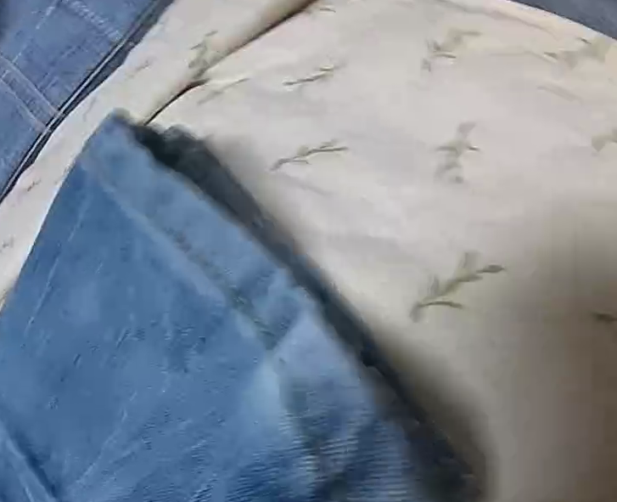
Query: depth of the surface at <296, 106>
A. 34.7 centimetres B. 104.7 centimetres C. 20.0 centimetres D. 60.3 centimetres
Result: C. 20.0 centimetres
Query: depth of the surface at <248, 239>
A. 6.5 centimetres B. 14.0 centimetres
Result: B. 14.0 centimetres
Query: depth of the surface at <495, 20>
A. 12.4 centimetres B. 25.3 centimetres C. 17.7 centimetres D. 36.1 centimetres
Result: C. 17.7 centimetres
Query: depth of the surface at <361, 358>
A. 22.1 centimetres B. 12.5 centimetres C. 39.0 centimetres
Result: B. 12.5 centimetres
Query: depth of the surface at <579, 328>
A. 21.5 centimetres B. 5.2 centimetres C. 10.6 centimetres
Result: C. 10.6 centimetres
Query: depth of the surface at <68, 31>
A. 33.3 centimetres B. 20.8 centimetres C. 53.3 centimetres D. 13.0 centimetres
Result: A. 33.3 centimetres
